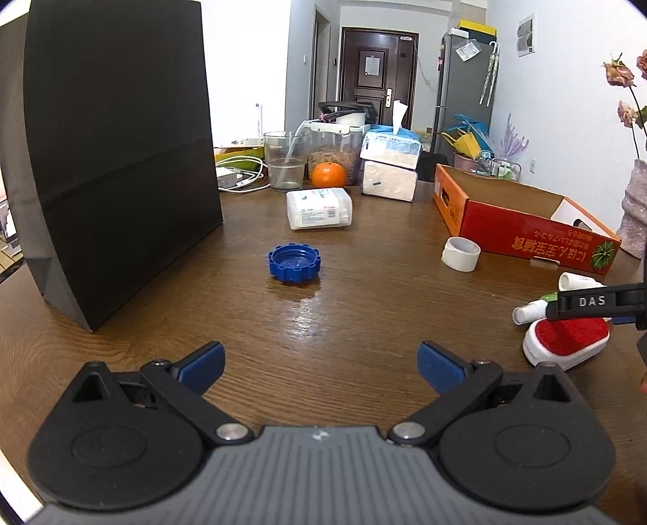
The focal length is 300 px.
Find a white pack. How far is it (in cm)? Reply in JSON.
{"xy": [320, 209], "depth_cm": 39.1}
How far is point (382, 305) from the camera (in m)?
0.282
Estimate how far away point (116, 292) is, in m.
0.244
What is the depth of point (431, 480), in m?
0.043
